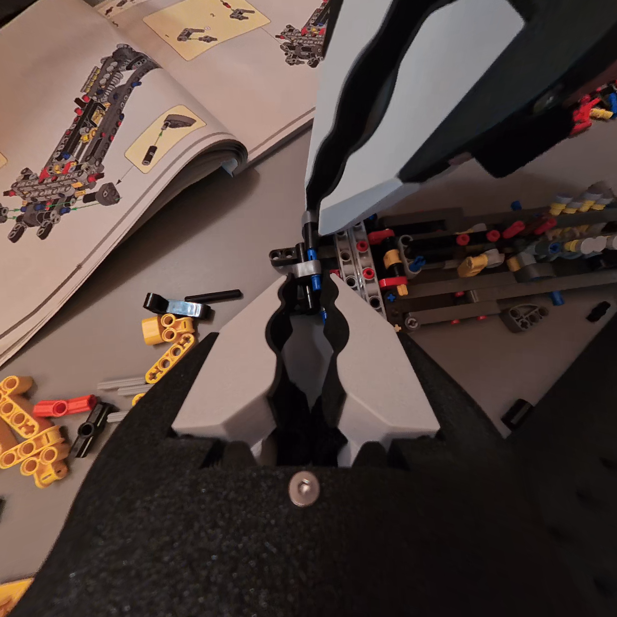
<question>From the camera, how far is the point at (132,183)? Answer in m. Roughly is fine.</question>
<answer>About 0.14 m.</answer>
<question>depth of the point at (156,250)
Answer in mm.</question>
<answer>158 mm or so.</answer>
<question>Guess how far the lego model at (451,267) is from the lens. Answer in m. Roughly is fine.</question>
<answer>0.16 m, roughly.</answer>
